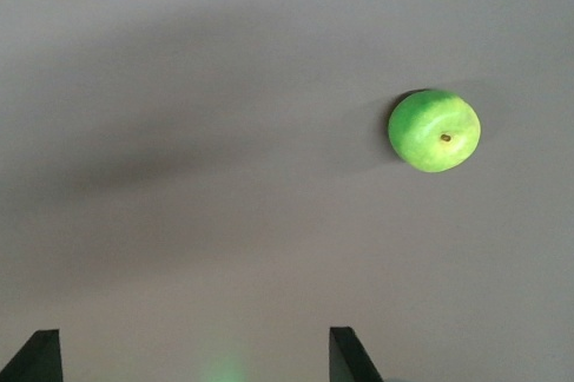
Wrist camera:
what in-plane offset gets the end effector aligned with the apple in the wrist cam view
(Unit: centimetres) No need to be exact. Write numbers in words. right: twenty-one centimetres; up: six centimetres
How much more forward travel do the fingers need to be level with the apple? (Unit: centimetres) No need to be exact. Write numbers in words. twenty-seven centimetres
